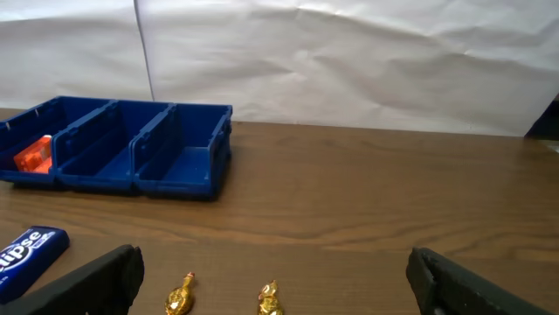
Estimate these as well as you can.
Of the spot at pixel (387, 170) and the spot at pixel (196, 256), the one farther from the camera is the spot at pixel (387, 170).
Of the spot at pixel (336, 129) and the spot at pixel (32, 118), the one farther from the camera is the spot at pixel (336, 129).
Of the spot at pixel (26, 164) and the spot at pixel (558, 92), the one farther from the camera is the spot at pixel (558, 92).
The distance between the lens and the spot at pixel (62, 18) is 52.6 cm.
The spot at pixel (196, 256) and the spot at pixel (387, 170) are 33.2 cm apart.
